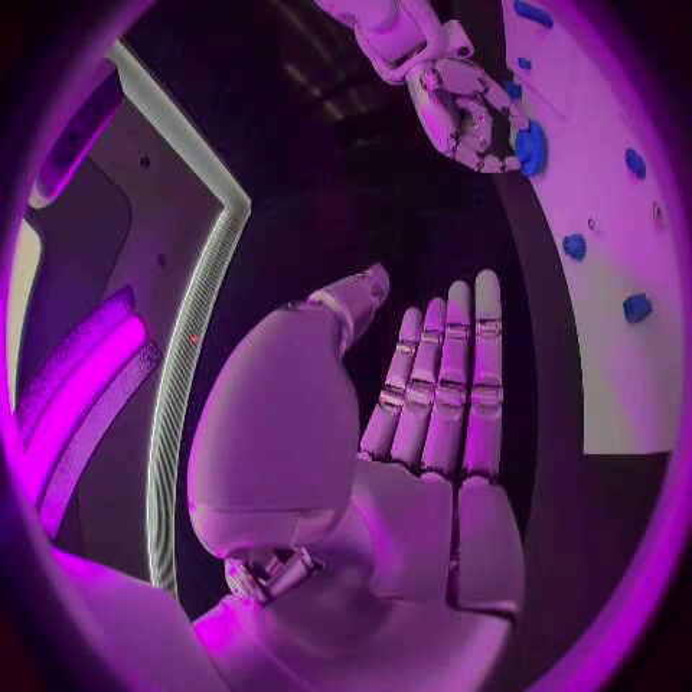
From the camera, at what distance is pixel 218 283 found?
1.295 m

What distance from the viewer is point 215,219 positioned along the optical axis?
1298mm

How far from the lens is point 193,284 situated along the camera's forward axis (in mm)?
1127

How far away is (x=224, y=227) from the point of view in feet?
4.375
